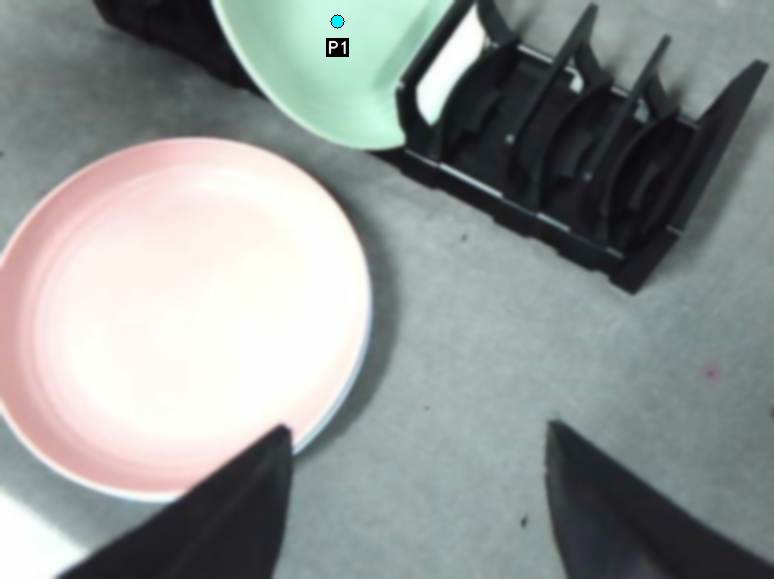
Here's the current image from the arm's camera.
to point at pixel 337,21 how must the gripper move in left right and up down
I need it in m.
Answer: Needs 0.045 m to the left and 0.074 m up to point at pixel 337,21.
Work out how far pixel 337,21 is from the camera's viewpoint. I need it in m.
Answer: The camera is 0.386 m from pixel 337,21.
